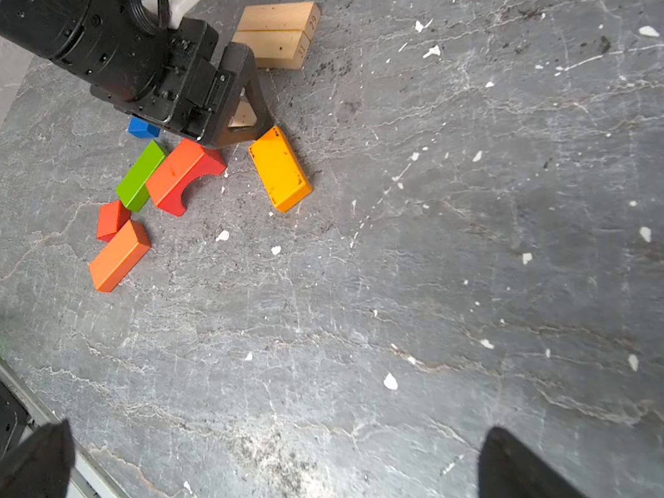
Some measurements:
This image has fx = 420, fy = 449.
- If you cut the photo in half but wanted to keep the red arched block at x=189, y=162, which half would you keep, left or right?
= left
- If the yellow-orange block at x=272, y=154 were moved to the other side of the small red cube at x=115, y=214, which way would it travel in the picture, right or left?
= left
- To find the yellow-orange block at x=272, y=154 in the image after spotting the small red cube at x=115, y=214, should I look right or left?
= right
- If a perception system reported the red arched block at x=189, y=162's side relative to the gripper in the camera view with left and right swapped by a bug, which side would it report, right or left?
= right
